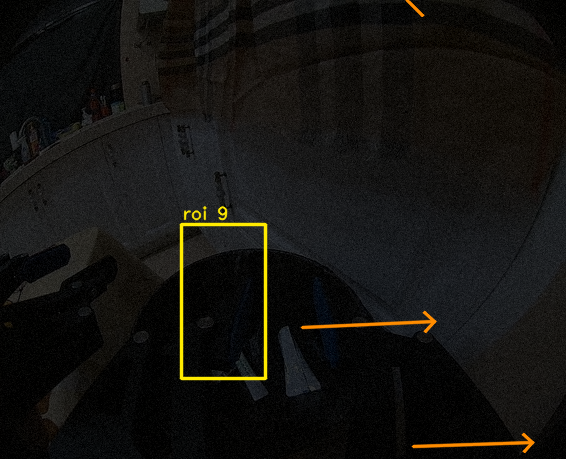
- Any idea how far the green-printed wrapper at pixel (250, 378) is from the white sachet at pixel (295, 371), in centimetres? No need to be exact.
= 7
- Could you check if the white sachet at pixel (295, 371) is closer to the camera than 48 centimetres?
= yes
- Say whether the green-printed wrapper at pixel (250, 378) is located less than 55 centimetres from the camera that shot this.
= yes
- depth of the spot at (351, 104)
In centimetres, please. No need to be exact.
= 15
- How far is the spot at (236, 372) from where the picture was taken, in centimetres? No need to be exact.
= 26
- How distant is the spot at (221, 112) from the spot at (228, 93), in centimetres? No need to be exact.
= 4
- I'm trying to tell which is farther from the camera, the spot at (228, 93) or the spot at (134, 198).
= spot at (134, 198)
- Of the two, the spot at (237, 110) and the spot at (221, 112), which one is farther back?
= spot at (221, 112)
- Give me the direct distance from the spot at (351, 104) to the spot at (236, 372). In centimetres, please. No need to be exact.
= 35
